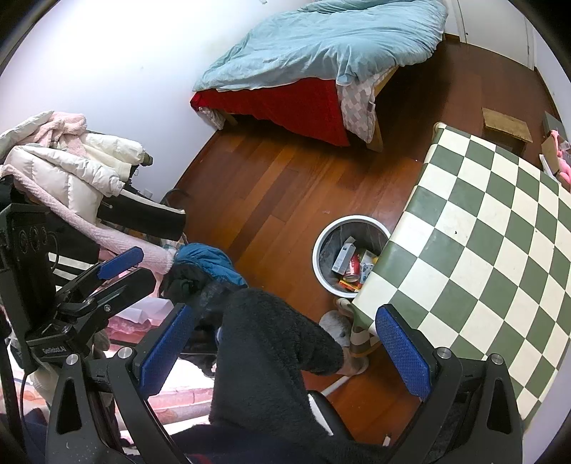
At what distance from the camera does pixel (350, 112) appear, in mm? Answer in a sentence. In this image, the depth of pixel (350, 112) is roughly 742 millimetres.
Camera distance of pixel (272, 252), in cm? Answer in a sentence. From the viewpoint of this photo, pixel (272, 252) is 107 centimetres away.
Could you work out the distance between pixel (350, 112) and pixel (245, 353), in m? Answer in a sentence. distance from pixel (350, 112) to pixel (245, 353) is roughly 0.89 metres
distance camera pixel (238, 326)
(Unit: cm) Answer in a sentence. In camera coordinates, pixel (238, 326) has a depth of 43 centimetres.
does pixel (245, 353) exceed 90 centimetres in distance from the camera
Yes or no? no
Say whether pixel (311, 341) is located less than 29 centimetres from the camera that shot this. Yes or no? no
